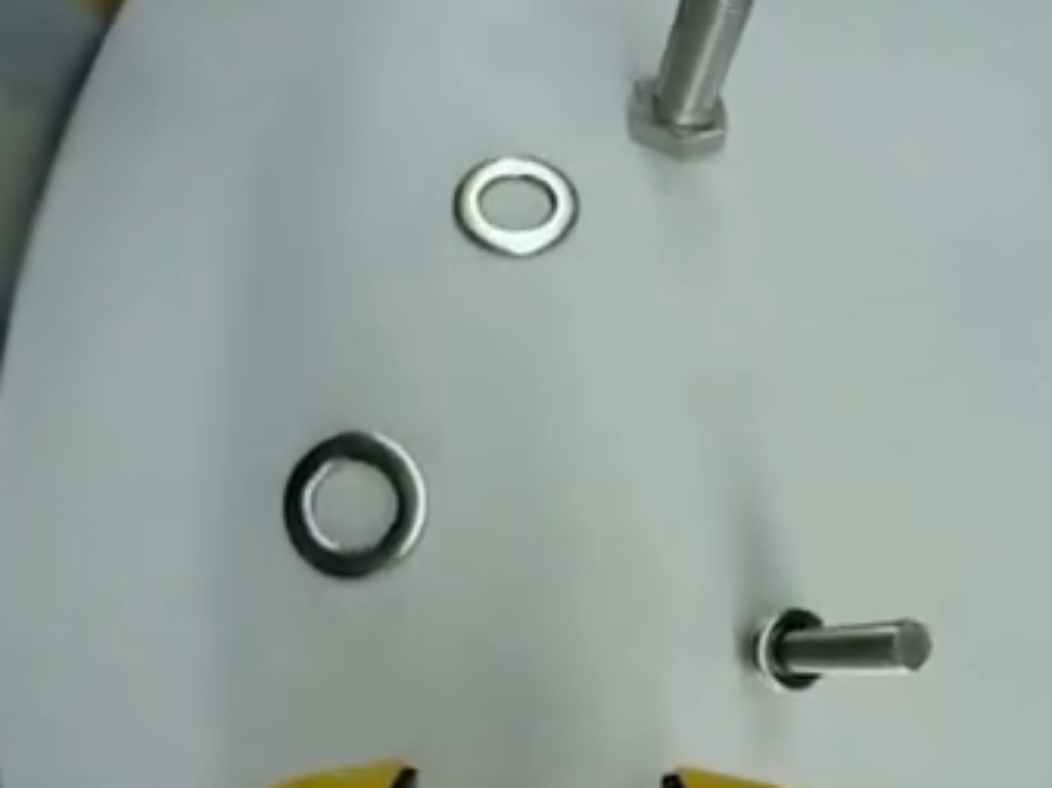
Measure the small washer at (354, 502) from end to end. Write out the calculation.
Physical size ≈ 3.5 cm
Endpoints: (354, 434), (354, 577)
Size in the image = 577 - 434 = 143 px
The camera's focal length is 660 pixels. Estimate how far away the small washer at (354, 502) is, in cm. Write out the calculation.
Depth = focal length * physical size / size in the image = 660 * 3.5 / 143 = 16.2 cm
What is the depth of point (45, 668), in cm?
14.5
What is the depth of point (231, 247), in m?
0.175
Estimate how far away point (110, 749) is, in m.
0.141
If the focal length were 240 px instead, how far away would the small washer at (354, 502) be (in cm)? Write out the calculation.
Depth = focal length * physical size / size in the image = 240 * 3.5 / 143 = 5.9 cm
